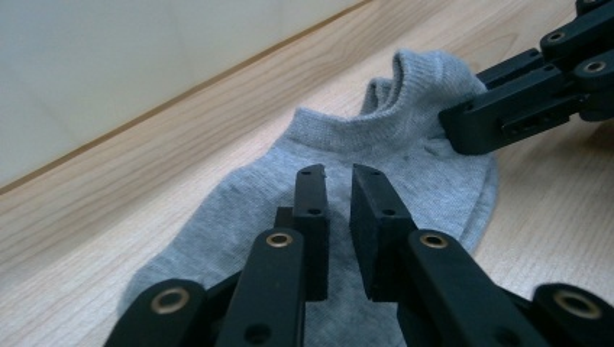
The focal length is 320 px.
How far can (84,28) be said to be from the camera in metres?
0.11

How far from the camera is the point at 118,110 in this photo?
13.6cm

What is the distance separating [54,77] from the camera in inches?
4.31

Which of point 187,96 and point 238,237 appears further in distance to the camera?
point 187,96

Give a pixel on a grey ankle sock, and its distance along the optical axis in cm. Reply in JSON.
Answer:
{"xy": [375, 155], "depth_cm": 11.9}

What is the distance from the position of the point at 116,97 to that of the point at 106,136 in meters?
0.02

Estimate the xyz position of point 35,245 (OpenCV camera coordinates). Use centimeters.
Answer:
(-10.1, 2.6, 11.5)

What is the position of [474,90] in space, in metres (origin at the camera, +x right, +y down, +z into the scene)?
(0.060, -0.030, 0.112)

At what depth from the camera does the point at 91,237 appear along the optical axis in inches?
4.64

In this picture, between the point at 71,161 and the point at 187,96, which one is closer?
the point at 71,161

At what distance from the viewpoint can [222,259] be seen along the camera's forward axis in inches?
3.91

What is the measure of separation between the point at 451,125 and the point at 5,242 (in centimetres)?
17.1

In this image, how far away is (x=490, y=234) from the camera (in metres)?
0.12

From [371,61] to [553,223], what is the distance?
0.395 feet

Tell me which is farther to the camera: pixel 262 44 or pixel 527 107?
pixel 262 44

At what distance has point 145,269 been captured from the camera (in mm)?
96

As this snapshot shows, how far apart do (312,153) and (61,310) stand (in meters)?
0.10

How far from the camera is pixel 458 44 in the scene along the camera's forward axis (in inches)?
7.72
